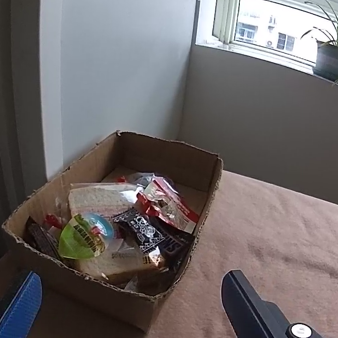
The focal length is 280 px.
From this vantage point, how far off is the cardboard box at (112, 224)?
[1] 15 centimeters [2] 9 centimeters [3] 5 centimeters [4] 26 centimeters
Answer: [4]
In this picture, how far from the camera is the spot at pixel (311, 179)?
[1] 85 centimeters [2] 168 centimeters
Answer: [1]
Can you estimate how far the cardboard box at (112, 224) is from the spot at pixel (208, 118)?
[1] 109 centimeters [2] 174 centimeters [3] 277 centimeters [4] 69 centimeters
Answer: [4]
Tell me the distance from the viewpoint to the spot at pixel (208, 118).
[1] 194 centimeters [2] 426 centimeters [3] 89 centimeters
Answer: [3]
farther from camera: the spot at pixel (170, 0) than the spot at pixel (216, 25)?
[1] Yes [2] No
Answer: [2]
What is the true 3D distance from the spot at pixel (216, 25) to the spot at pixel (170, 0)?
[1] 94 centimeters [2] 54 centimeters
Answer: [1]
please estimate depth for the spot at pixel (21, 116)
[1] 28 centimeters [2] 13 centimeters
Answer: [1]
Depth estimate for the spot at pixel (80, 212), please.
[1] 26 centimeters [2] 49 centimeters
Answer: [1]
